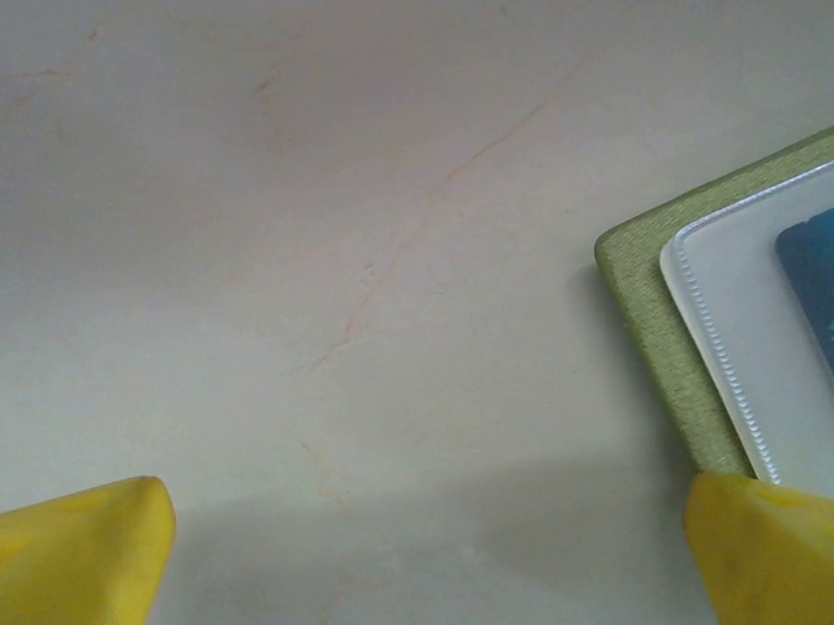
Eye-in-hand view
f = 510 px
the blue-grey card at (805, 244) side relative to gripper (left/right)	Right.
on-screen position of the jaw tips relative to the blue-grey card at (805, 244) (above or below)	Below.
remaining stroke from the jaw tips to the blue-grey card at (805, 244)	2cm.
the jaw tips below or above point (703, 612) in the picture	Above.
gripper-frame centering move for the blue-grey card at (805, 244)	Right: 7cm, then up: 4cm.
